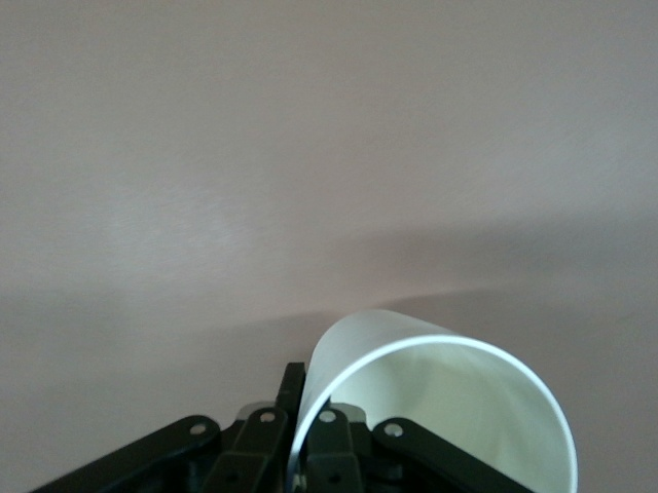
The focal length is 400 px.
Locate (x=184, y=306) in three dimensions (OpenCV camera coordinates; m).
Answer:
(-0.084, 0.032, 0.227)

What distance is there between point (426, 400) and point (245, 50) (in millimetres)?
211

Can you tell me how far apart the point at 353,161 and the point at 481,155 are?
7.2 centimetres

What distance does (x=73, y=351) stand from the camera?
22.9 cm

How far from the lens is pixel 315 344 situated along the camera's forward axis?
8.88 inches

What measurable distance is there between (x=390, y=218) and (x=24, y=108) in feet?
0.71

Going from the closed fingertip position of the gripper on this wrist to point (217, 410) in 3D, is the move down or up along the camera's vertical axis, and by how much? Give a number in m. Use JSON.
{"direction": "down", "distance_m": 0.029}

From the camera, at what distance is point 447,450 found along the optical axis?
10.4cm

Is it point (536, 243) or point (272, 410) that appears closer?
point (272, 410)

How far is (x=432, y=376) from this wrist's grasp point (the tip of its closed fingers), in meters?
0.07

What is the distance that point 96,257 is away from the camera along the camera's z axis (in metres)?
0.23

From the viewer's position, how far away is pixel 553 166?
221 mm

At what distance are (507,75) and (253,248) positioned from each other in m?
0.17

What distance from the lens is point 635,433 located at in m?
0.22

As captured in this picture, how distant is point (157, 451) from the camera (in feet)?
0.34

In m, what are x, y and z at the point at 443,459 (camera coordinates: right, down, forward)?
(0.028, 0.053, 0.100)

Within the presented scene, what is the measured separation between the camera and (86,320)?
228mm

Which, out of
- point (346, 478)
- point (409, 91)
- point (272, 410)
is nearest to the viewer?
point (346, 478)

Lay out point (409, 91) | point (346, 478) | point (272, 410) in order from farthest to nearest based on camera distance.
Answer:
point (409, 91), point (272, 410), point (346, 478)

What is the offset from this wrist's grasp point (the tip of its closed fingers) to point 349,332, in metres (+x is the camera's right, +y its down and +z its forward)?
(0.018, -0.027, 0.008)

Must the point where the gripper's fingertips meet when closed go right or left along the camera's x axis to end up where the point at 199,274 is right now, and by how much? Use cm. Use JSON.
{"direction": "left", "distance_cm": 6.5}

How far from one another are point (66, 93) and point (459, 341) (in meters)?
0.25

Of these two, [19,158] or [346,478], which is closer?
[346,478]

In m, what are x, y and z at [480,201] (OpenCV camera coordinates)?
(0.083, -0.027, 0.222)

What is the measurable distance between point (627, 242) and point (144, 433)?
296 millimetres

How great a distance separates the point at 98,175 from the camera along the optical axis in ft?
0.74
